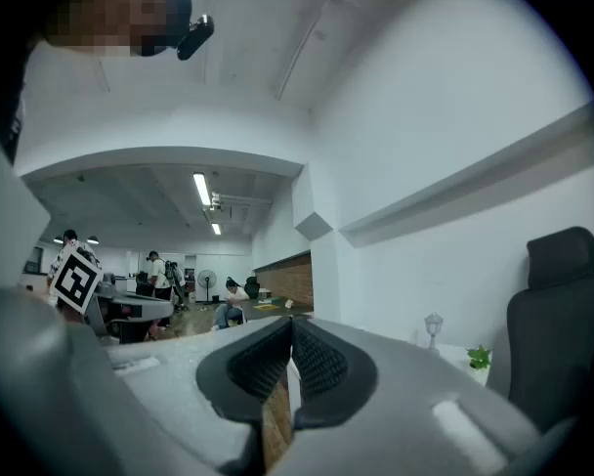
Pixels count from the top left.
Is the camera closer to the surface at (272, 271) than to the surface at (302, 134)? True or false?
False
Is the camera closer to the surface at (330, 151) than to the surface at (246, 215)? True or false?
True
Is the camera closer to the surface at (299, 298) than to the surface at (406, 146)? True or false?
False
Tell me the distance between the camera and the surface at (260, 179).
Approx. 2.95 meters
Not the pixel distance, the real one: how far is the surface at (260, 179) from the surface at (330, 151)?
Approx. 2.08 meters
Estimate the distance that separates the surface at (302, 134) and the surface at (272, 271).
Approx. 2.95 meters
I'd like to know the distance between the surface at (299, 298) and the surface at (406, 146).
Approx. 2.11 meters
